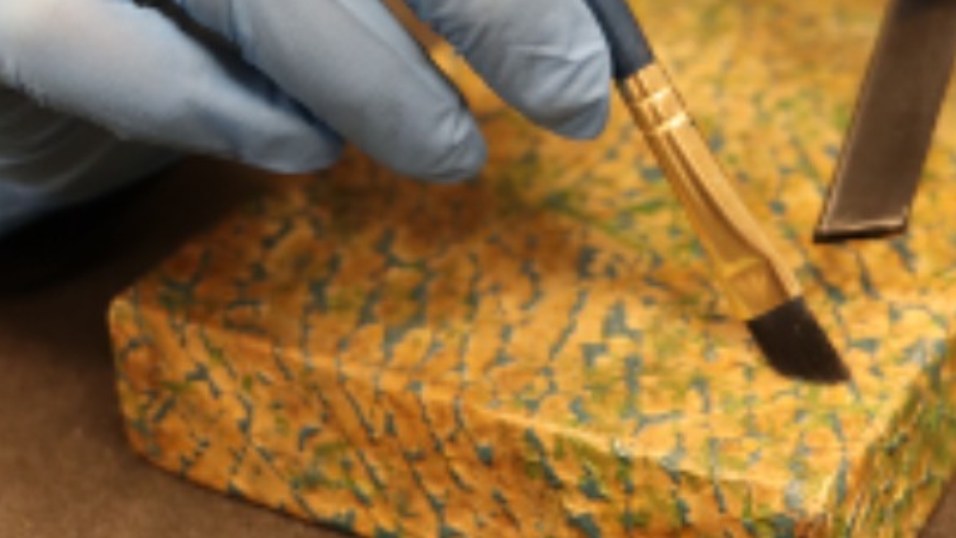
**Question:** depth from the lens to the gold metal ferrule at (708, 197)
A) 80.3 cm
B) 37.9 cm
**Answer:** B

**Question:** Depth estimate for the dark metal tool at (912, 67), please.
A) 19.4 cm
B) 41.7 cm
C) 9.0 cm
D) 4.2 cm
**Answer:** B

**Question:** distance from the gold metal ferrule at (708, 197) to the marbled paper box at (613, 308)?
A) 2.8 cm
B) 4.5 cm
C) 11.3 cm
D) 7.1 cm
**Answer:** A

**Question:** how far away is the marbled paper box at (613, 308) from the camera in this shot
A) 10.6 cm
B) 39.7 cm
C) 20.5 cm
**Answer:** B

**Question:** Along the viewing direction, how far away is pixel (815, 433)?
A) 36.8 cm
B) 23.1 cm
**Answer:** A

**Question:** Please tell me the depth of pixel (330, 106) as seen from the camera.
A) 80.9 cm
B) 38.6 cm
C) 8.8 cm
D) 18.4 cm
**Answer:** B

